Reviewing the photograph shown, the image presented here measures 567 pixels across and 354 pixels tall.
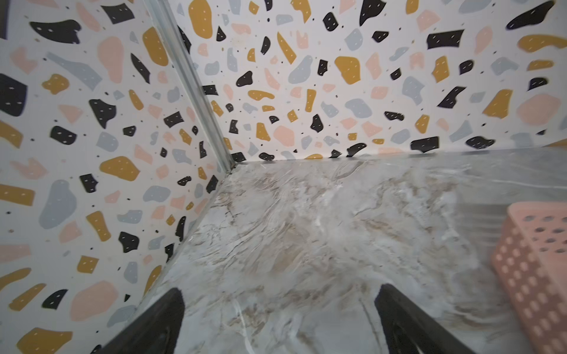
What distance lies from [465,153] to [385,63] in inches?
9.86

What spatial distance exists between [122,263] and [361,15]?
602 millimetres

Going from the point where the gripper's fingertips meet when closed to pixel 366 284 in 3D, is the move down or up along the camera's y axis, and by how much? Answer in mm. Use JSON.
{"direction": "down", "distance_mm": 83}

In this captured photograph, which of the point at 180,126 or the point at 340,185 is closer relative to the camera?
the point at 340,185

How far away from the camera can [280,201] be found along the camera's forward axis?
43.4 centimetres

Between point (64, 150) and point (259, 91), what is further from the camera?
point (259, 91)

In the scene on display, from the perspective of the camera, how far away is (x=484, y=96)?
0.382 metres

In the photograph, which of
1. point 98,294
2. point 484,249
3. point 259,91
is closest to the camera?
point 484,249

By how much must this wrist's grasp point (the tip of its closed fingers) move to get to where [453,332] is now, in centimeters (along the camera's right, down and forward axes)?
(19.0, 10.4, 12.2)

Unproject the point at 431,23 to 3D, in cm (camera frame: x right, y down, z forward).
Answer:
(25.8, -25.5, 34.0)

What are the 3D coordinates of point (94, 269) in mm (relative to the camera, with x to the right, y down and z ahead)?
(-302, 132, 321)

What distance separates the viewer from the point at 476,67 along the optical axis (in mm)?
360

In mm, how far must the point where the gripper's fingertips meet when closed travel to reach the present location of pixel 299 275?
232

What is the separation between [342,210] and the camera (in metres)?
0.379

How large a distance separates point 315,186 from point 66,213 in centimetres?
42.2

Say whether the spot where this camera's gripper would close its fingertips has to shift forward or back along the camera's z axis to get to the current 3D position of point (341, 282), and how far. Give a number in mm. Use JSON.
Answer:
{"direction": "forward", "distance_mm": 192}

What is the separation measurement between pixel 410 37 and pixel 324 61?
154mm

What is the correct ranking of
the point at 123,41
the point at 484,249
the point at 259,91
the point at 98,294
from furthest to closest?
the point at 259,91
the point at 123,41
the point at 98,294
the point at 484,249

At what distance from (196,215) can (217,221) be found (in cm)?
13.2

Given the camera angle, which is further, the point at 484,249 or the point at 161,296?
the point at 161,296

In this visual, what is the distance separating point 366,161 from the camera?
467mm

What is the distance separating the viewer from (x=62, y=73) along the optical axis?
11.21 inches

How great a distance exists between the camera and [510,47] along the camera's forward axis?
335 millimetres

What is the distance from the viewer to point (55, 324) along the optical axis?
0.277 metres

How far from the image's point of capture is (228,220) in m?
0.428

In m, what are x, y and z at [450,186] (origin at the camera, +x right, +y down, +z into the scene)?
(0.311, 0.009, 0.363)

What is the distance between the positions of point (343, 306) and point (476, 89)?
0.447 meters
